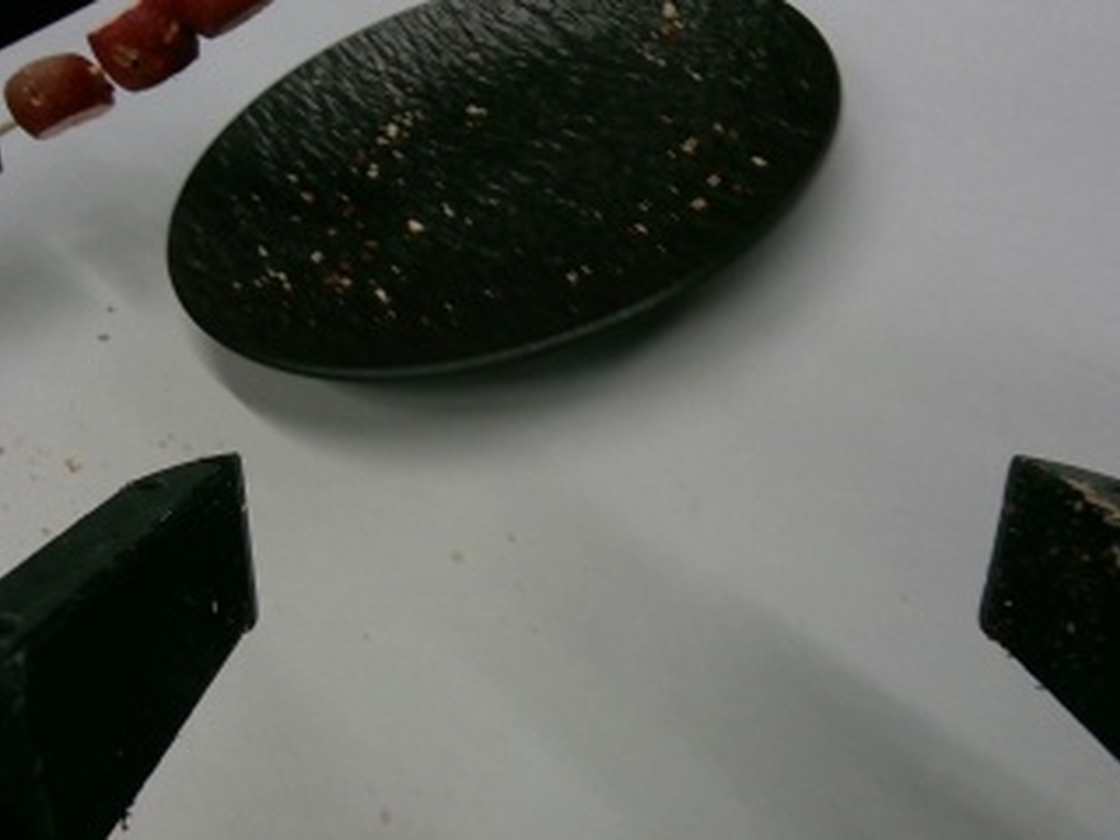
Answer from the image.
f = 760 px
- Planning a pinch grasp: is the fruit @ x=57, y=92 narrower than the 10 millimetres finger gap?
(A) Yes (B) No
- B
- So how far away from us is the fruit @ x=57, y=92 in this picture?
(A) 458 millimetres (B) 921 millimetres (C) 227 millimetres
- C
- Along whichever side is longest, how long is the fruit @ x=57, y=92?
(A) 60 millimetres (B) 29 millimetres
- B
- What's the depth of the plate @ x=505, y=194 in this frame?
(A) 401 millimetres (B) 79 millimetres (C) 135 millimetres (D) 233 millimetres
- D
